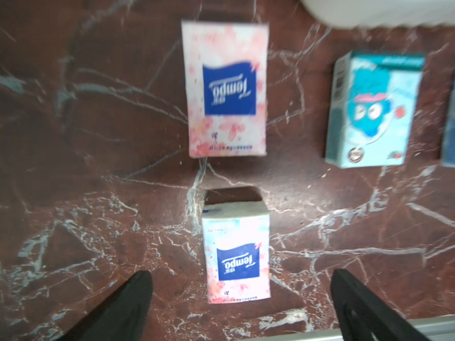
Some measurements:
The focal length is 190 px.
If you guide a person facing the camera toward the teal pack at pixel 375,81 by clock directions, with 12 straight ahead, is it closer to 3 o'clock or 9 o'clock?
9 o'clock
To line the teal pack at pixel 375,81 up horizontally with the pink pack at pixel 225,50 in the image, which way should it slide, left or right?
left
